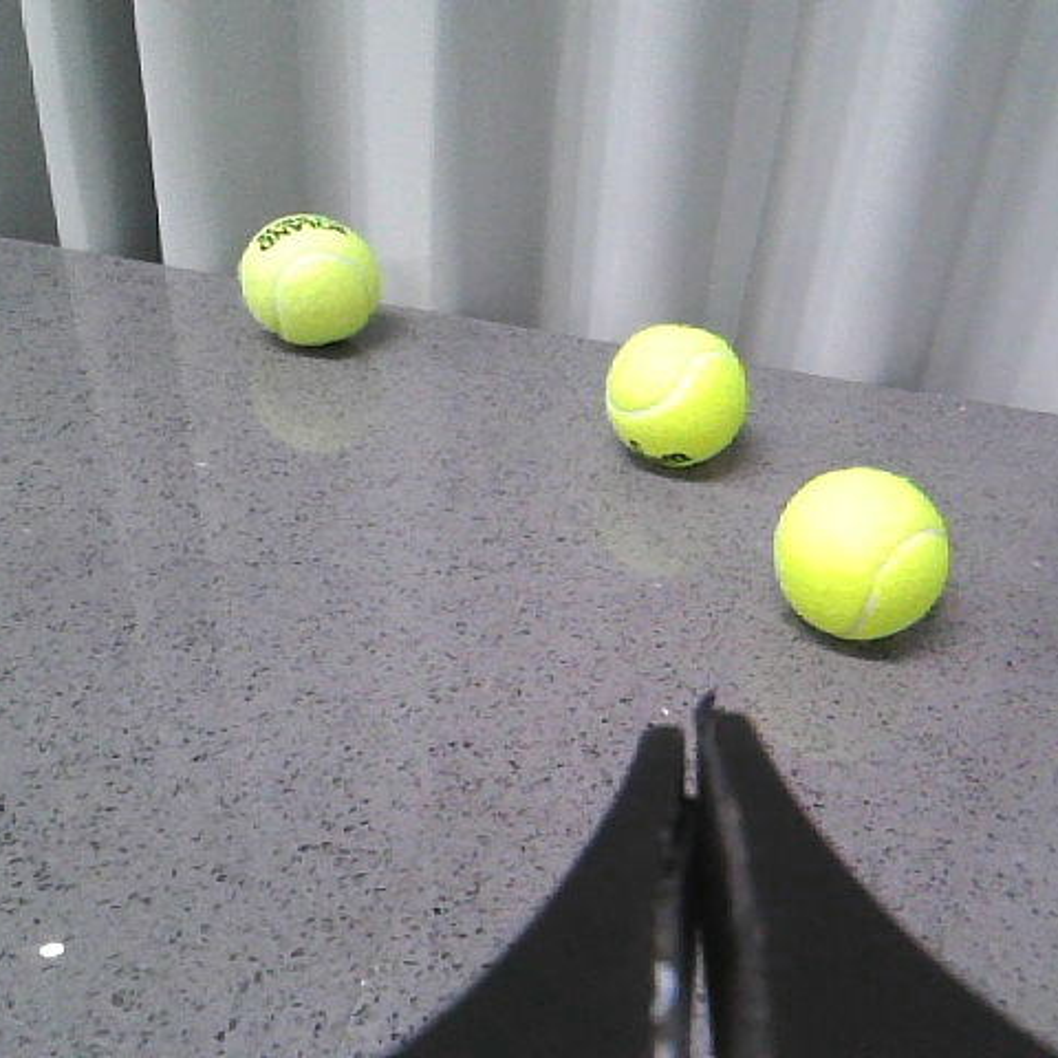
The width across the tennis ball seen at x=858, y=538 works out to 6.5cm.
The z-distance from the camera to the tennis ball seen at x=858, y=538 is 39.7cm.
